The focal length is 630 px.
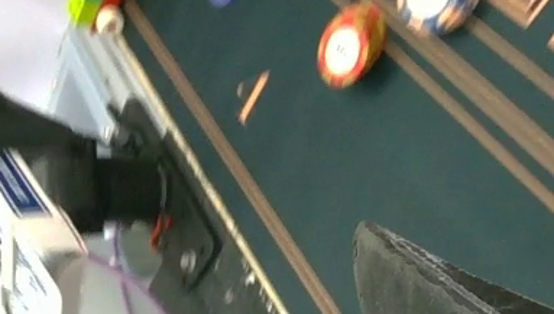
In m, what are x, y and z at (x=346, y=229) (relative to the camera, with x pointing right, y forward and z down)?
(0.042, 0.412, 0.046)

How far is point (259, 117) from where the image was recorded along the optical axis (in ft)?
1.564

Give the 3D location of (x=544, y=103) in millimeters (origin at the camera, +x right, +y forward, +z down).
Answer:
(125, 320, -25)

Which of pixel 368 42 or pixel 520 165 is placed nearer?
pixel 520 165

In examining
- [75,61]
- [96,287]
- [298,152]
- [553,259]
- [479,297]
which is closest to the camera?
[479,297]

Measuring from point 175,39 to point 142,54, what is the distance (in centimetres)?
6.3

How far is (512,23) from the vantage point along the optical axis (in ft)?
1.088

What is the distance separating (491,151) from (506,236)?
43 mm

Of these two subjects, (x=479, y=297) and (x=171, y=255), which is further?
(x=171, y=255)

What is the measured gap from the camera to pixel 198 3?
53.9 cm

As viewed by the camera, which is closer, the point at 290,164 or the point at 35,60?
the point at 290,164

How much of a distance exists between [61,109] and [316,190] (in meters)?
0.453

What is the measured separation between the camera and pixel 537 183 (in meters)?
0.322

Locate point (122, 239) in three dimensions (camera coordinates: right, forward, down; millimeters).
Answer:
(-160, 632, 85)

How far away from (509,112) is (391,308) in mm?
230

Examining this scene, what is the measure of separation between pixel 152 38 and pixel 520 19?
365mm

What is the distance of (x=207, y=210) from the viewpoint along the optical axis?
1.726ft

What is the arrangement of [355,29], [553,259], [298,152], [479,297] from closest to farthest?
[479,297], [553,259], [355,29], [298,152]

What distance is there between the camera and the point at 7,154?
0.219m

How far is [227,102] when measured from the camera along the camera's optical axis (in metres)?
0.506

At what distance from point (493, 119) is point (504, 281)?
8.1 cm

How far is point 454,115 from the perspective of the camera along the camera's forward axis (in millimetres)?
355

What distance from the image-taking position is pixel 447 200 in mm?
357
